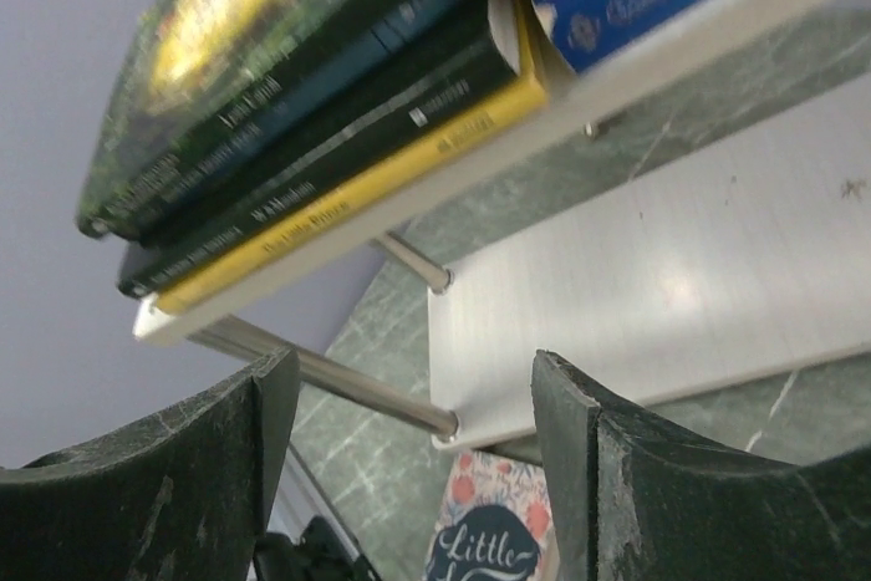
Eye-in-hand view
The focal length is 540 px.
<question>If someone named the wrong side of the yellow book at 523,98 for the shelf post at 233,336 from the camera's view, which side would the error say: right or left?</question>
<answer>right</answer>
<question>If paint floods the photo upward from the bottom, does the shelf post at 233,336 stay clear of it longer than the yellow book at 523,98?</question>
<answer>no</answer>
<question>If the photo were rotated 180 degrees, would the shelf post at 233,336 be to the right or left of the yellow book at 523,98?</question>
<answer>right</answer>
